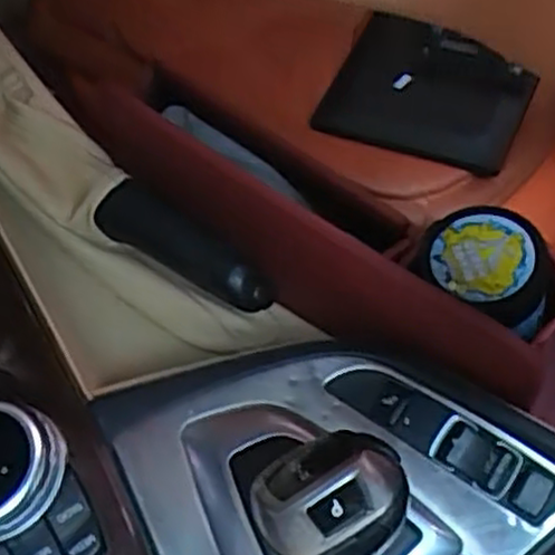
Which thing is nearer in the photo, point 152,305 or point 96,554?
point 96,554

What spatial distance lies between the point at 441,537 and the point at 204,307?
0.655ft

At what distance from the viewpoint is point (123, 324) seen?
50.0 centimetres

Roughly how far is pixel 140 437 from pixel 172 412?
19mm

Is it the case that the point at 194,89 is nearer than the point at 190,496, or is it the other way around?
the point at 190,496

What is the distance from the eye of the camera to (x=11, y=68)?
1.689 ft

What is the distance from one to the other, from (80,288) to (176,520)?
186mm

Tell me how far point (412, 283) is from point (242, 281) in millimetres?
108

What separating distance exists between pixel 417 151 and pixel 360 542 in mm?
337

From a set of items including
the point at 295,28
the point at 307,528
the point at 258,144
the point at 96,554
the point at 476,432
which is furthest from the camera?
the point at 295,28

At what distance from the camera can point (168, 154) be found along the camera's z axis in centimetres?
44.8

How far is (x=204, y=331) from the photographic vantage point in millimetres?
480

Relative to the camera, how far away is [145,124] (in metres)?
0.459

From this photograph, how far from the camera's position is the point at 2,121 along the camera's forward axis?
49.2cm

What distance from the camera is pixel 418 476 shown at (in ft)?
1.211

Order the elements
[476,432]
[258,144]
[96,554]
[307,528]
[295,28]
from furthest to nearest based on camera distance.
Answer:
[295,28]
[258,144]
[476,432]
[96,554]
[307,528]

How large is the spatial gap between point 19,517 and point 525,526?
21.8cm

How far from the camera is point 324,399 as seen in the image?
1.287ft

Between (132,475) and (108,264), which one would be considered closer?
(132,475)

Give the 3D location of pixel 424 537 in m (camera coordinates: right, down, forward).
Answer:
(0.065, 0.114, 0.351)

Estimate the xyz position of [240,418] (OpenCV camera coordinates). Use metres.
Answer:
(-0.018, 0.069, 0.399)

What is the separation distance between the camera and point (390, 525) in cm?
24.4

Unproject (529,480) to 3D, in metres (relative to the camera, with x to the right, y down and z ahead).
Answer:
(0.117, 0.094, 0.365)
